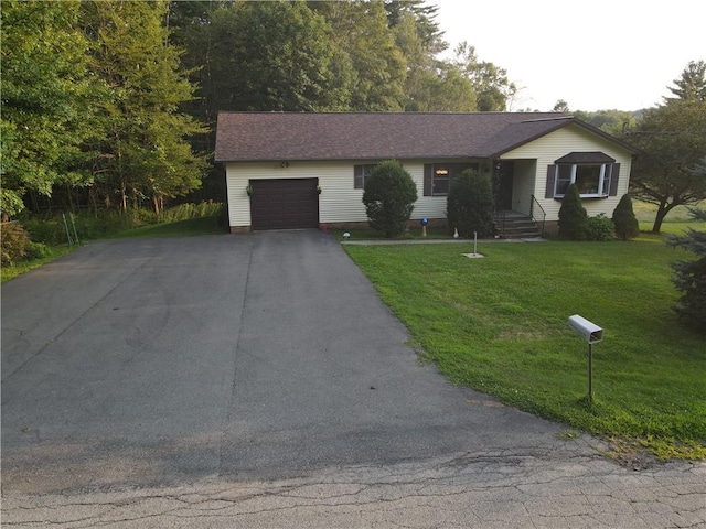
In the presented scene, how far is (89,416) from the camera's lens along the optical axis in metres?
4.67

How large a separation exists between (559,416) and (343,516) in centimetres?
248

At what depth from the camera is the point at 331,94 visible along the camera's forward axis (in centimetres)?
2698

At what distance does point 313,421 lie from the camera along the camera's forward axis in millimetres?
4500

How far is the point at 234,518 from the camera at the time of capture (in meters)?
3.16

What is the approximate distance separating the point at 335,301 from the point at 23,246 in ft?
32.5

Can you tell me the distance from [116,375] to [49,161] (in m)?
8.28

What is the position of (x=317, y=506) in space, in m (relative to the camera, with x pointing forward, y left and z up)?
(3.28, 0.26, -1.73)

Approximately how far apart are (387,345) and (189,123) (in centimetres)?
1942

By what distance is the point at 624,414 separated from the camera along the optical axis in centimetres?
448

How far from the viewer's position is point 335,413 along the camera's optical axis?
464 centimetres

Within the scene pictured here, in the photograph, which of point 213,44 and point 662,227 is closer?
point 662,227

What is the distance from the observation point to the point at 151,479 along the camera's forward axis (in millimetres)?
3617

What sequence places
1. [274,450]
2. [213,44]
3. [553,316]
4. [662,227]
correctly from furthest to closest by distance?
[213,44] → [662,227] → [553,316] → [274,450]

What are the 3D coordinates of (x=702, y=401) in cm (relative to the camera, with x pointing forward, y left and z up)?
(479, -365, -143)

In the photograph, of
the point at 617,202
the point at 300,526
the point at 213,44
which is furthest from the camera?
the point at 213,44

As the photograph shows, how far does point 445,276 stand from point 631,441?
21.4 ft

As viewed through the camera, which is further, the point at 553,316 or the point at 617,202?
the point at 617,202

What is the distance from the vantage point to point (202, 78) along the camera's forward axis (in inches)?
1073

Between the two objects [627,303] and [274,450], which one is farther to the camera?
[627,303]

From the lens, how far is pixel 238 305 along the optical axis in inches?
336

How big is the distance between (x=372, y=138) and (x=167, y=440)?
16.1m

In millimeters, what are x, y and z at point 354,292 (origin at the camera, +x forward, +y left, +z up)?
(9250, -33, -567)
